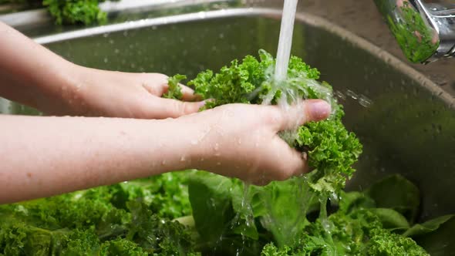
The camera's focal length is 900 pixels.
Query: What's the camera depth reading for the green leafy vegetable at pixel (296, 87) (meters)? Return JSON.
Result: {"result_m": 0.969}
